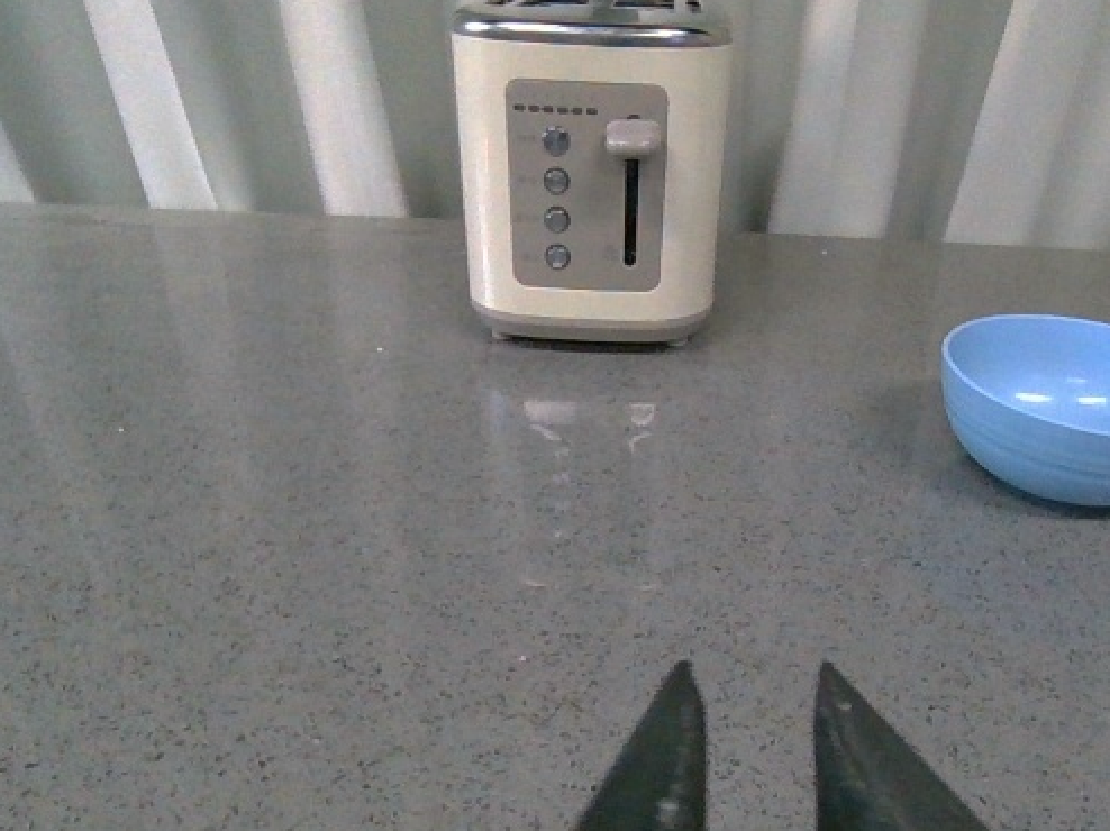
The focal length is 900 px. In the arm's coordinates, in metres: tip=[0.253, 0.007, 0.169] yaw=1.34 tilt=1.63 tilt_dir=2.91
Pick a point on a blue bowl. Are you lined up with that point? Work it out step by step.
Blue bowl: at (1090, 407)
Where the gripper would land if lowered straight down: below the picture
Error right in the picture ~ 0.221 m
Error up in the picture ~ 0.358 m
Picture right, in the arm's axes = (cos(yaw), sin(yaw)) = (cos(1.34), sin(1.34)) = (0.229, 0.973)
Picture up, in the arm's axes = (-sin(yaw), cos(yaw)) = (-0.973, 0.229)
Move = error right * picture right + error up * picture up = 0.221 * (0.229, 0.973) + 0.358 * (-0.973, 0.229) = (-0.298, 0.297) m
Target = tip + move = (0.253, 0.007) + (-0.298, 0.297) = (-0.045, 0.304) m
Length of the move = sqrt((-0.298)**2 + 0.297**2) = 0.421 m
Lined up (within 0.02 m)? 0.421 >= 0.02, so no
